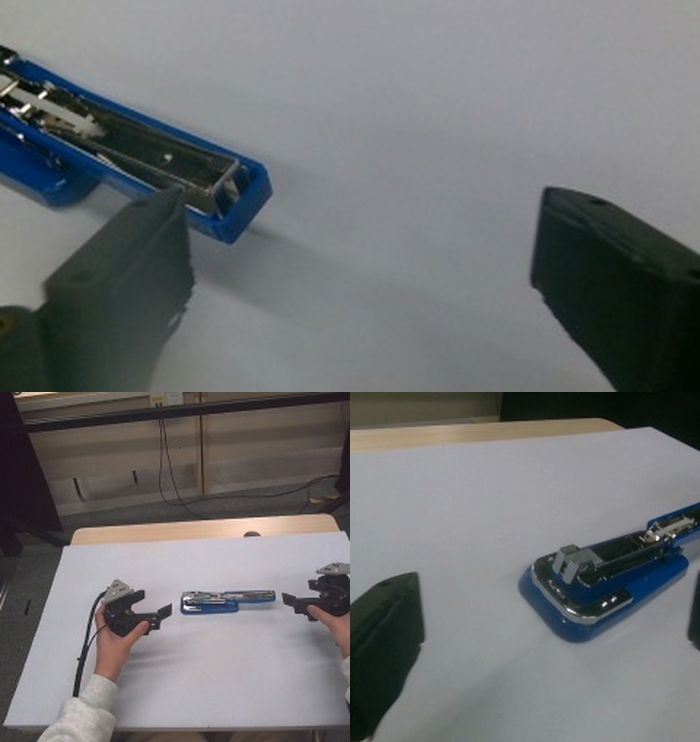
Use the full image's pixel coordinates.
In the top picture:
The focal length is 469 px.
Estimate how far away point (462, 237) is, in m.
0.156
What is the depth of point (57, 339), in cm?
6.2
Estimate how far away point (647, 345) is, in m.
0.068
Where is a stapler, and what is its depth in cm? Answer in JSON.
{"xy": [67, 148], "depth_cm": 16.0}
